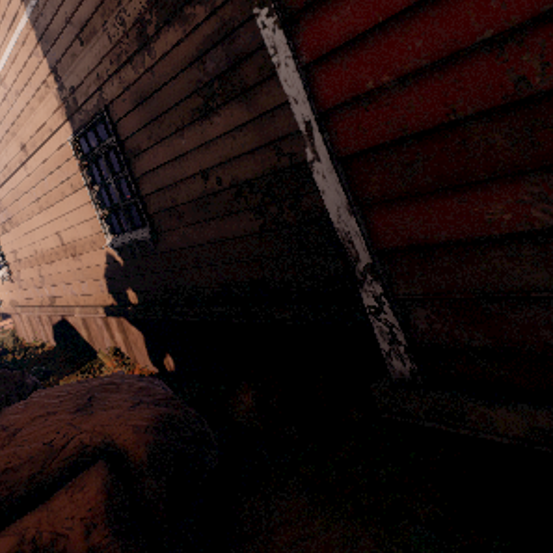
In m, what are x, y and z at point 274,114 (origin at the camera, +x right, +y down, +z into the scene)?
(-0.02, -1.17, 4.20)

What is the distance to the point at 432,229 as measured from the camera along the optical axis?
2.43 m

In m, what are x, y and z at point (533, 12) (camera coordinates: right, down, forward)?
(0.74, -0.78, 1.80)

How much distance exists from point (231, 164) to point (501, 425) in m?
2.99

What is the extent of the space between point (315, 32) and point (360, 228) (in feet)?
2.81

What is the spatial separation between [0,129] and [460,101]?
936 cm

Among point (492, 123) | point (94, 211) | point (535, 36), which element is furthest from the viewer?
point (94, 211)

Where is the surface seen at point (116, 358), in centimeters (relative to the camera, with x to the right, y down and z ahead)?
(-247, 121, 911)

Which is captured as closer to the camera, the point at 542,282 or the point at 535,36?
the point at 535,36

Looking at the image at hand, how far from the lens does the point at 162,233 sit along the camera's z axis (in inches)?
247

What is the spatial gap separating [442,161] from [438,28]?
473 mm

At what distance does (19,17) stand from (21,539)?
6.48 meters

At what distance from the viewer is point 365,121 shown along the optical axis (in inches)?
95.8

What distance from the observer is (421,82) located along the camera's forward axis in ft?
7.15

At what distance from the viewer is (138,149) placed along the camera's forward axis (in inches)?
233

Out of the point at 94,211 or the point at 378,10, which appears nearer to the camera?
the point at 378,10

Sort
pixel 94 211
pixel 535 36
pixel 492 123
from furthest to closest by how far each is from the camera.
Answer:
pixel 94 211, pixel 492 123, pixel 535 36

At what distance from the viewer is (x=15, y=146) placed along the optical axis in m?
9.13

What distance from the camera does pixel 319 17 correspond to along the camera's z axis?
2.37 m

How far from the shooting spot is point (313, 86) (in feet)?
8.36

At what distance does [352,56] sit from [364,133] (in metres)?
0.31

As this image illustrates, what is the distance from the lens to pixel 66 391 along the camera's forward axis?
199 inches
